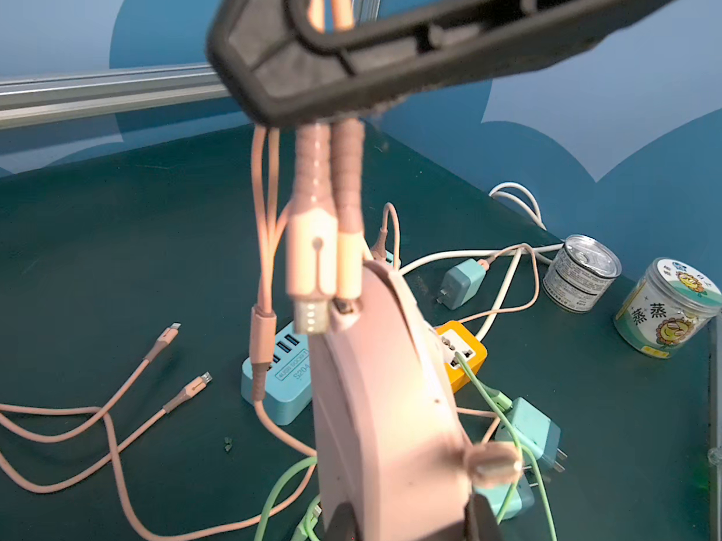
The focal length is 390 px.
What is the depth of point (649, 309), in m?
0.450
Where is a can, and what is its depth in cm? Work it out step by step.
Pixel: (583, 271)
Opposite edges: (555, 301), (602, 245)
Span in pixels = √((602 - 555)² + (301 - 245)²) = 73 px
Physical span ≈ 9.0 cm
Depth = focal length · physical span / span in pixels = 390 · 9.0 / 73 = 48.1 cm
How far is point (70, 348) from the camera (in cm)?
28.3
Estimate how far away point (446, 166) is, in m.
0.714
